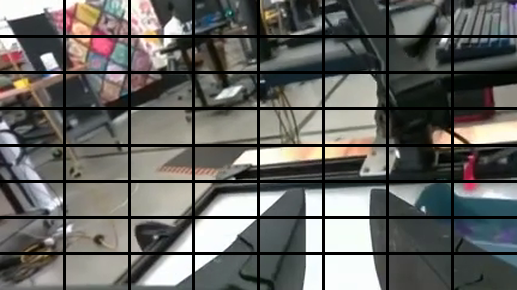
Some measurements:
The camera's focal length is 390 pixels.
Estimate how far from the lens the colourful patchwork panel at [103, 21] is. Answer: 5.68 meters
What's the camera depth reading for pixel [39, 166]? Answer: 4.89 meters
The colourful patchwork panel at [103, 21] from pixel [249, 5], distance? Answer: 5.31 meters
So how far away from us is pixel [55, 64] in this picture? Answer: 4.37 meters
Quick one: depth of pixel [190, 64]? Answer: 4.63 meters
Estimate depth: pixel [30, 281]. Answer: 2.53 meters
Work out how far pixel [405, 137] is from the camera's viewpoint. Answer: 0.53 meters
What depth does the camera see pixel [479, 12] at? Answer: 1.00 meters
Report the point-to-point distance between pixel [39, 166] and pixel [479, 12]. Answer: 5.06 meters
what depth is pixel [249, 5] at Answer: 1.02 meters
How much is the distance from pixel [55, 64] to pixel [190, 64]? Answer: 1.38 meters
